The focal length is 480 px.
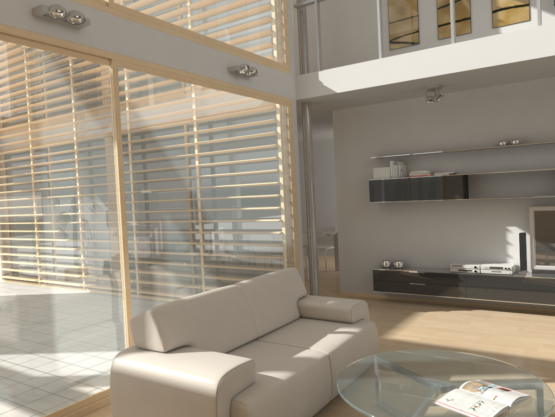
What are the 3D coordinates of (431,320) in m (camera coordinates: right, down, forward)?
(1.77, 1.28, 5.53)

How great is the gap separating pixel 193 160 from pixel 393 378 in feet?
8.59

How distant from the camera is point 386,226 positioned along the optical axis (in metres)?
6.66

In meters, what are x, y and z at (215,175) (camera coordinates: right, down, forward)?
(-0.61, -0.32, 4.76)

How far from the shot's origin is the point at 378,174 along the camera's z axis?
6379 millimetres

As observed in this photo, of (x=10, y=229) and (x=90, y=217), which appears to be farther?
(x=90, y=217)

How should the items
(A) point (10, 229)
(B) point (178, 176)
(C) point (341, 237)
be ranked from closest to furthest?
(A) point (10, 229), (B) point (178, 176), (C) point (341, 237)

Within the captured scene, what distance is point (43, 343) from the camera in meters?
3.28

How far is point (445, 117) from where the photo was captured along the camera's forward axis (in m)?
6.14

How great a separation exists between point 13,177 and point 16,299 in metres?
0.79

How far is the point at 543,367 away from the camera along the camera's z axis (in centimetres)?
396

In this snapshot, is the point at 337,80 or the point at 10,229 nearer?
the point at 10,229

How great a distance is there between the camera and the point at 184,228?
438 cm

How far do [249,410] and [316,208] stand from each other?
358 inches

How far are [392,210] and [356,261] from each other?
919 millimetres

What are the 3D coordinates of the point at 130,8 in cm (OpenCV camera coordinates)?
(-120, -163, 393)

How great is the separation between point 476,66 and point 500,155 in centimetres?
140

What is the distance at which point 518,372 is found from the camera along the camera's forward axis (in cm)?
294

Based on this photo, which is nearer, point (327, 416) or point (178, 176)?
point (327, 416)

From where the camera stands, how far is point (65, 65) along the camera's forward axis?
3459mm

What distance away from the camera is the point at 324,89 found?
584cm

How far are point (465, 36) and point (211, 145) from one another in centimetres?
356

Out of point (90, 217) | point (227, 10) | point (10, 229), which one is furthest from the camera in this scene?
point (227, 10)
